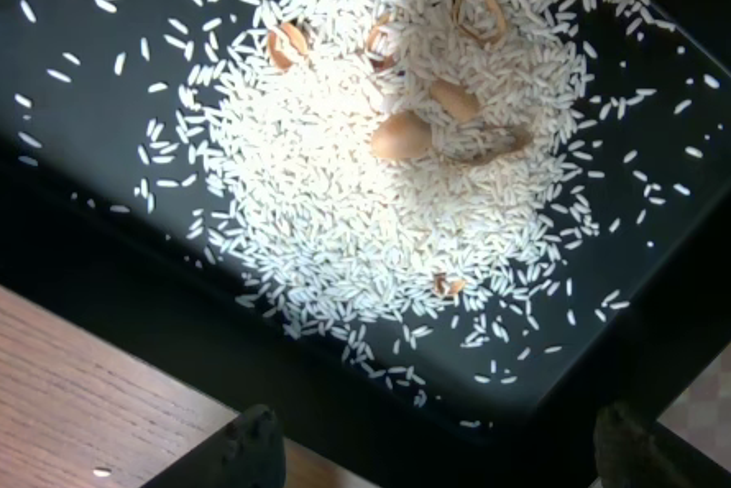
1. hand lined up w/ the black tray near <91, 262> to within 4.5 cm? Yes or no?
No
